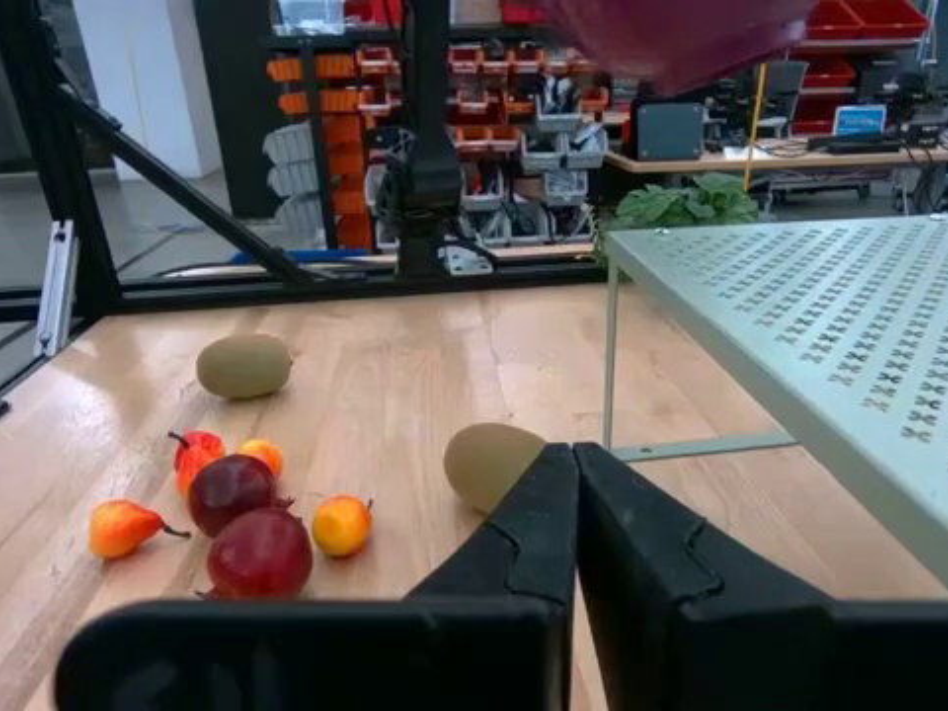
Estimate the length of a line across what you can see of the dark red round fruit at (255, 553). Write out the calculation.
Actual size: about 4.5 cm
Edges: (210, 553), (311, 553)
Size in the image = 311 - 210 = 101 px
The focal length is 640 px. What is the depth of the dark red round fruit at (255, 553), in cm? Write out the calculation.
Distance from the camera = focal length * actual size / size in the image = 640 * 4.5 / 101 = 28.5 cm
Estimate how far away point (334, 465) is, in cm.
42.9
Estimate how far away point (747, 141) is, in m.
2.701
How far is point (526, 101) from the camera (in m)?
2.214
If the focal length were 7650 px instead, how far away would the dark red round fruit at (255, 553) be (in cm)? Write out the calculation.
Distance from the camera = focal length * actual size / size in the image = 7650 * 4.5 / 101 = 340.8 cm
